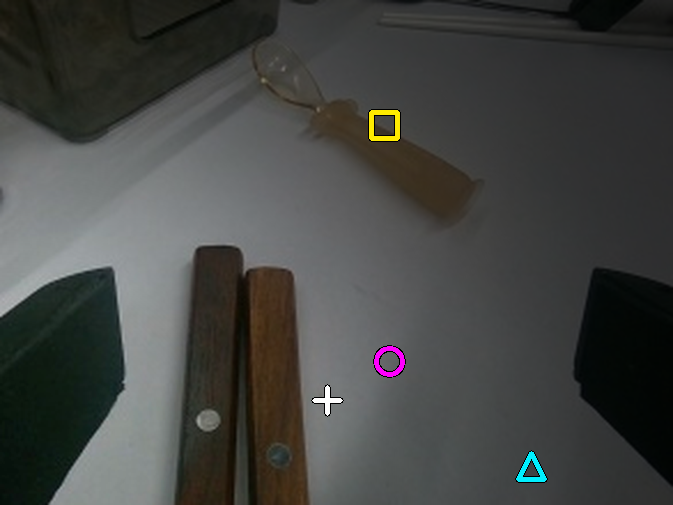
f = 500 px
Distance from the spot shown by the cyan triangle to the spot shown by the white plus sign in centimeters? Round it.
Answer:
6cm
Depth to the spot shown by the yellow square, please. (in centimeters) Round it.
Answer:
24cm
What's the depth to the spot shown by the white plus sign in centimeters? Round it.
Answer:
15cm
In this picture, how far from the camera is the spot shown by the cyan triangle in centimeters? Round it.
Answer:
14cm
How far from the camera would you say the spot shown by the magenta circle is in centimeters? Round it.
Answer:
16cm
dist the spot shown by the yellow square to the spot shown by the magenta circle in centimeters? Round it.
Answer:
13cm
